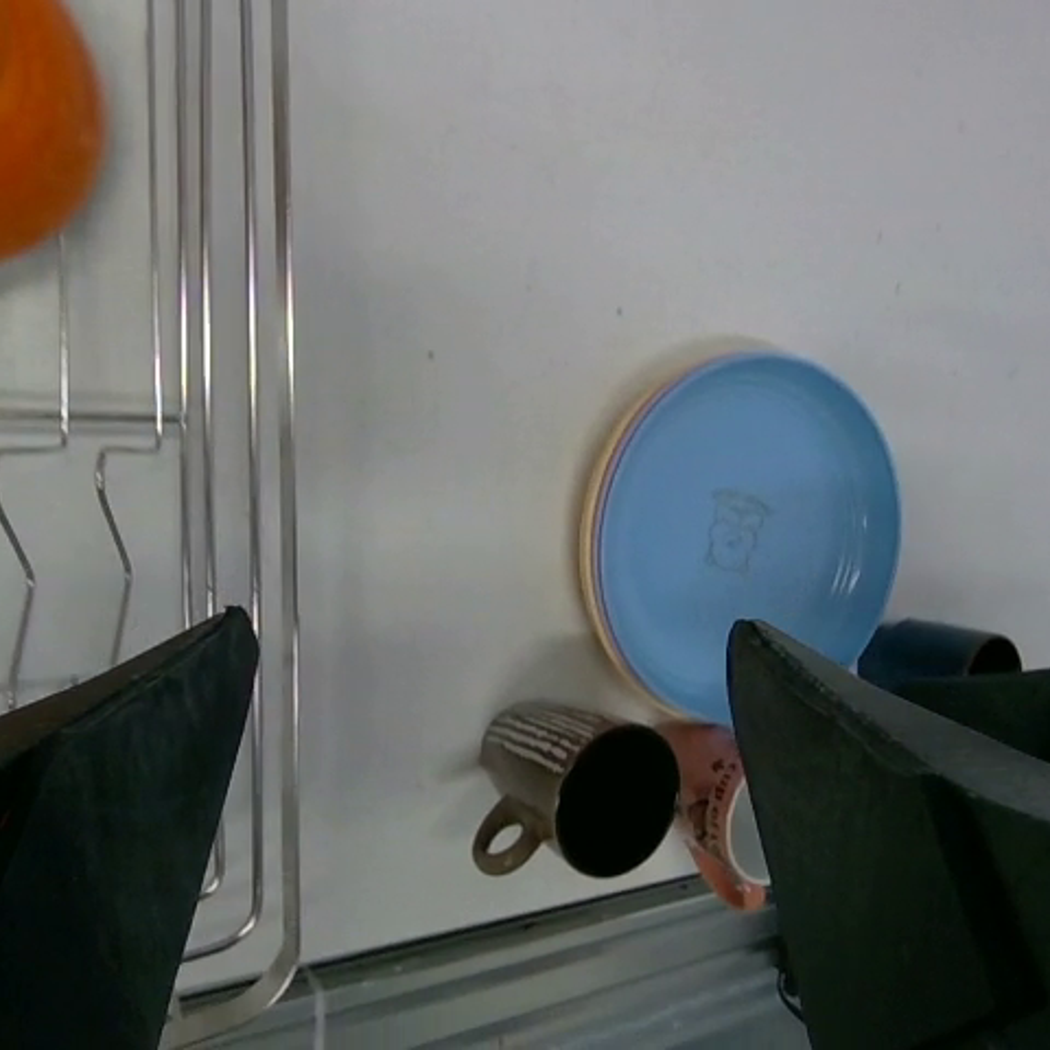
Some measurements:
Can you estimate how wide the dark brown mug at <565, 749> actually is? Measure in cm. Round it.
8 cm
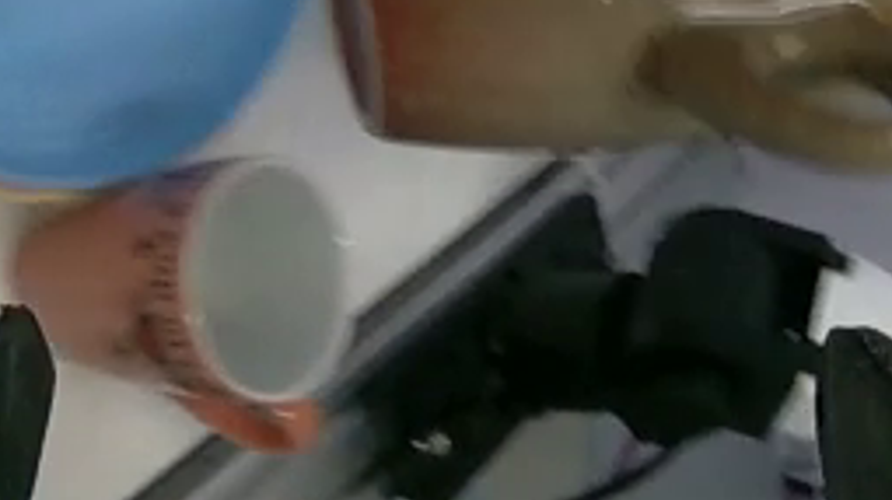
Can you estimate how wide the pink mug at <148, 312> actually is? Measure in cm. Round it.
9 cm
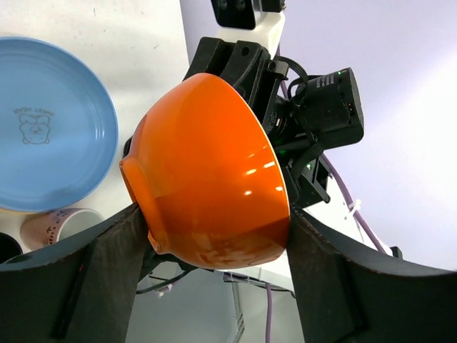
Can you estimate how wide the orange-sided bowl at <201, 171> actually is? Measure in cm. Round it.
6 cm
